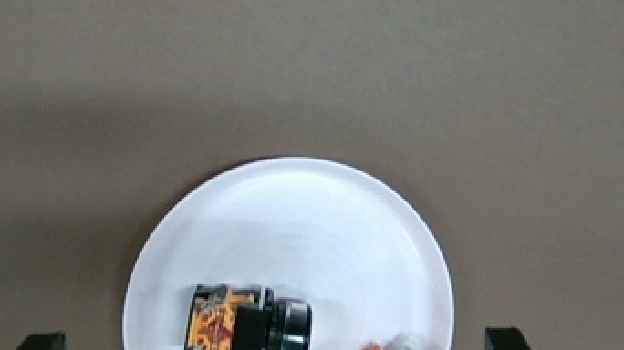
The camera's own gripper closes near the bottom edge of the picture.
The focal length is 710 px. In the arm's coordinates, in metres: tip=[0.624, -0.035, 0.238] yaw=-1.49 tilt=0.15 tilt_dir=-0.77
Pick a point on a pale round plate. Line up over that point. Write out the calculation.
Pale round plate: at (314, 230)
Going straight down, the gripper lands at: (251, 185)
Offset right in the image: about 0.036 m
Offset up in the image: about -0.028 m
Image right, in the arm's axes = (cos(yaw), sin(yaw)) = (cos(-1.49), sin(-1.49)) = (0.081, -0.997)
Image up, in the arm's axes = (-sin(yaw), cos(yaw)) = (0.997, 0.081)
Move = offset right * image right + offset up * image up = 0.036 * (0.081, -0.997) + (-0.028) * (0.997, 0.081) = (-0.025, -0.038) m
New position = tip + move = (0.624, -0.035) + (-0.025, -0.038) = (0.599, -0.073) m
Distance to move = sqrt((-0.025)^2 + (-0.038)^2) = 0.045 m
Lined up already (within 0.02 m)? 0.045 >= 0.02, so no
